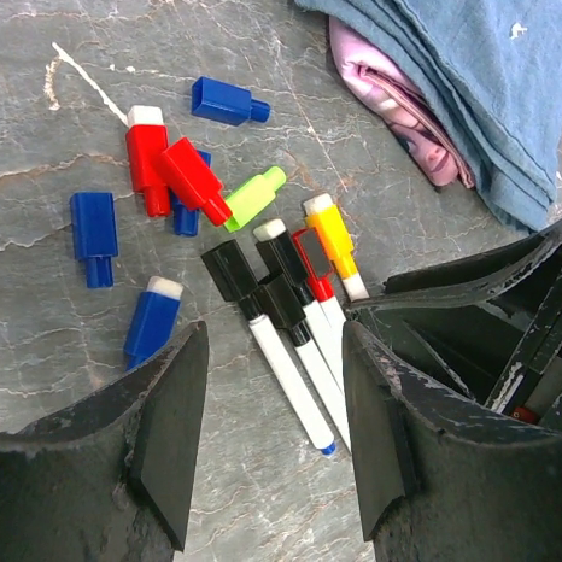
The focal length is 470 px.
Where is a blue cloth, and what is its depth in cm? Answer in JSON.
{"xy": [492, 86], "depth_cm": 25.5}
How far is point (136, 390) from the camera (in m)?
0.09
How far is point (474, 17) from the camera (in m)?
0.24
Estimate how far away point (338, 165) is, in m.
0.24
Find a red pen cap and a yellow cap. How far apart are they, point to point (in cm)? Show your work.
Red pen cap: pixel (306, 239), depth ≈ 21.0 cm
Yellow cap: pixel (323, 217), depth ≈ 21.7 cm
Offset in the image plane ≈ 1.3 cm
Depth offset = 21.7 − 21.0 = 0.7 cm
Total distance = √(offset in the image plane² + depth offset²) = √(1.3² + 0.7²) = 1.5 cm
